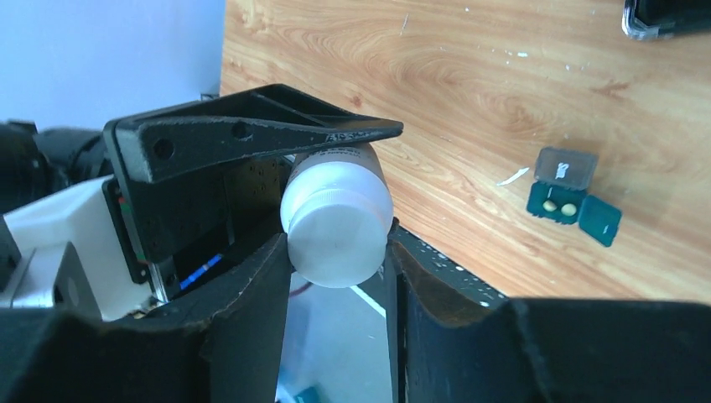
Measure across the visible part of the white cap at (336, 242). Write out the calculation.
Actual span ≈ 3.9 cm
Endpoints: (329, 286), (345, 190)
Span in pixels = √((345 − 329)² + (286 − 190)²) = 97 px
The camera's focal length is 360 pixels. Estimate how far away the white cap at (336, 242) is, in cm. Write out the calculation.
Depth = focal length × actual span / span in pixels = 360 × 3.9 / 97 = 14.5 cm
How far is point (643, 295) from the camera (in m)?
0.278
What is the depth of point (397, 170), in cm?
42.2
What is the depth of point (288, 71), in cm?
52.9
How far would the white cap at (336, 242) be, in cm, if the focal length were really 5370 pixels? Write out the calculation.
Depth = focal length × actual span / span in pixels = 5370 × 3.9 / 97 = 215.9 cm
